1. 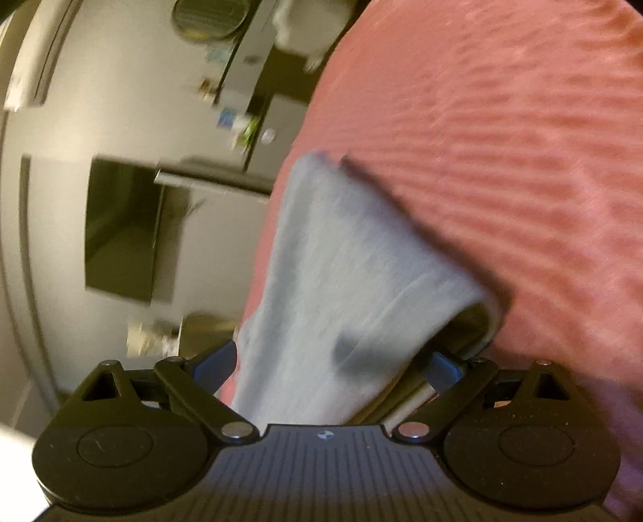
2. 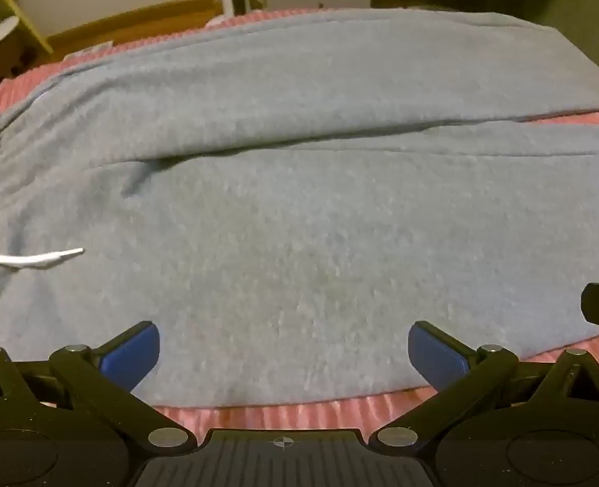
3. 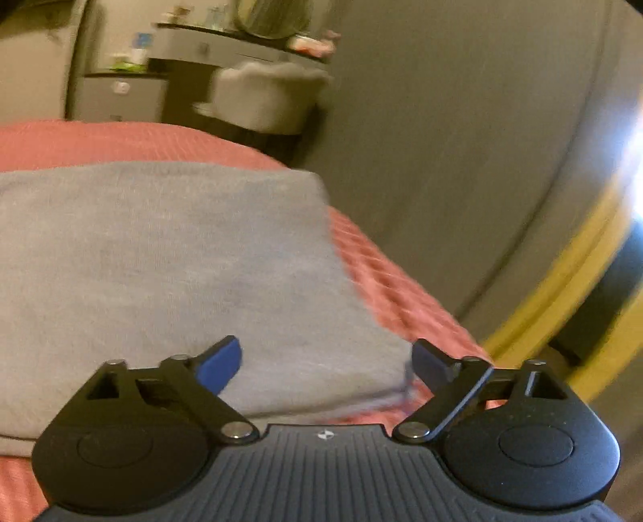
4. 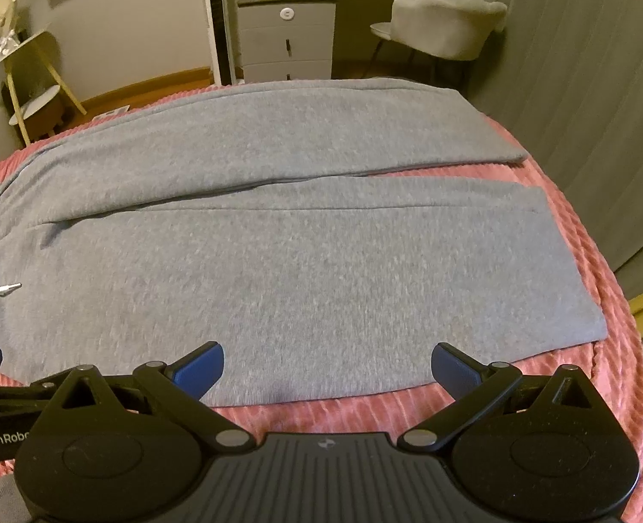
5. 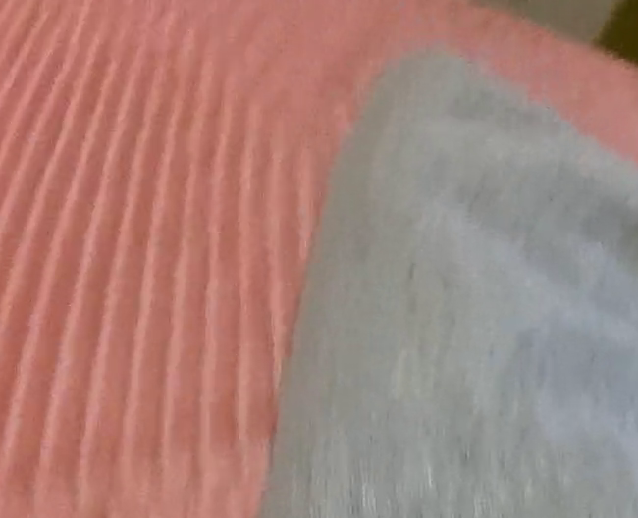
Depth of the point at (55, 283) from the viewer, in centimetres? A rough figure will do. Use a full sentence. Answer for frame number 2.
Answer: The point at (55, 283) lies at roughly 28 centimeters from the camera.
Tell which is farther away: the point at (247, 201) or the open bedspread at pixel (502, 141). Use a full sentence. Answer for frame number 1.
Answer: Between the open bedspread at pixel (502, 141) and the point at (247, 201), the one that lies farther from the camera is the point at (247, 201).
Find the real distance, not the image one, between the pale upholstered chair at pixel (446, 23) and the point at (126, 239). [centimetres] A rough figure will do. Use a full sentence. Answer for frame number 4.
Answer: The real-world distance between the pale upholstered chair at pixel (446, 23) and the point at (126, 239) is approximately 127 centimeters.
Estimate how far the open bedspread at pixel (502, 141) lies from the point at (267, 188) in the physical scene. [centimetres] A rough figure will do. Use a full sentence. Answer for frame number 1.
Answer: The Euclidean distance from the point at (267, 188) to the open bedspread at pixel (502, 141) measures 160 centimeters.
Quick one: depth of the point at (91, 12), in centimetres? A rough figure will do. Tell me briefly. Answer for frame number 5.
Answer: The point at (91, 12) sits 38 centimeters from the camera.
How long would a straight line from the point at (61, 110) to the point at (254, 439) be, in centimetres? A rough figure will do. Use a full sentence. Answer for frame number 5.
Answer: A string stretched from the point at (61, 110) to the point at (254, 439) would measure 18 centimeters.
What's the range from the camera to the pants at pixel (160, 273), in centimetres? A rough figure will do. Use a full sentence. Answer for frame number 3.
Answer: Looking through the camera, the pants at pixel (160, 273) are about 16 centimeters away.
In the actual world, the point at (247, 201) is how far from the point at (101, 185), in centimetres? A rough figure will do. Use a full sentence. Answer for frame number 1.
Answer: distance from the point at (247, 201) to the point at (101, 185) is roughly 101 centimeters
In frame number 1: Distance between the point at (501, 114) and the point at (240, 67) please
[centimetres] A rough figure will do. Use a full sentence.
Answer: The Euclidean distance from the point at (501, 114) to the point at (240, 67) measures 139 centimeters.
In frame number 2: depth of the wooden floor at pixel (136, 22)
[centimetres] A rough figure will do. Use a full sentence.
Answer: The distance between the lens and the wooden floor at pixel (136, 22) is 158 centimeters.
